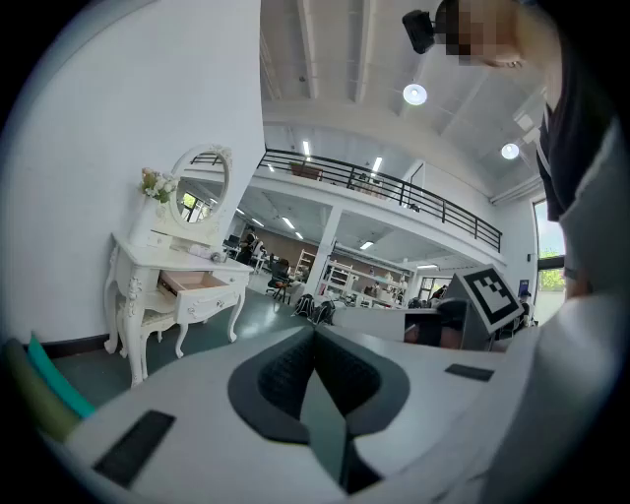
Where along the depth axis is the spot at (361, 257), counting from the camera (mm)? 3456 mm.
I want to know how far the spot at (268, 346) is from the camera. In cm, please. 7.3 cm.
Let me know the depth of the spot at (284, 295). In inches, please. 132.1 in.
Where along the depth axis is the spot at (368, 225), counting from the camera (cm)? 390.0 cm.
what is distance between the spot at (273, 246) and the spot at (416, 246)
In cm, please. 548.0 cm.
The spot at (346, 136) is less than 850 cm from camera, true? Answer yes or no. Yes.
